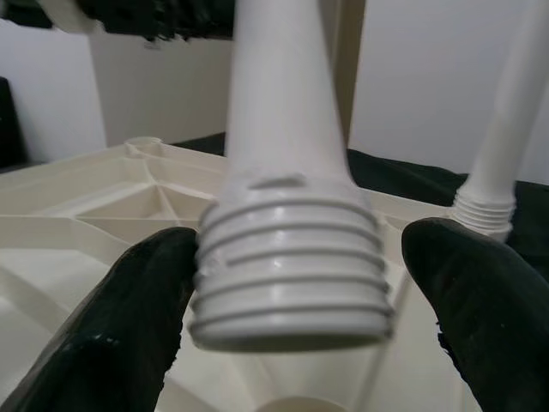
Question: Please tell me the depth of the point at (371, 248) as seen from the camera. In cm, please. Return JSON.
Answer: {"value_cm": 8.3}

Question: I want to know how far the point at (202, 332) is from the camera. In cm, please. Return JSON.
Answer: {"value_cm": 7.5}

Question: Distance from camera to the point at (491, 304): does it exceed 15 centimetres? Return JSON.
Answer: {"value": false}

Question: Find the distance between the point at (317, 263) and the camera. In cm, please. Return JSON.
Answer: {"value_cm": 6.9}

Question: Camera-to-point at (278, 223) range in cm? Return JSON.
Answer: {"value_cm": 7.1}

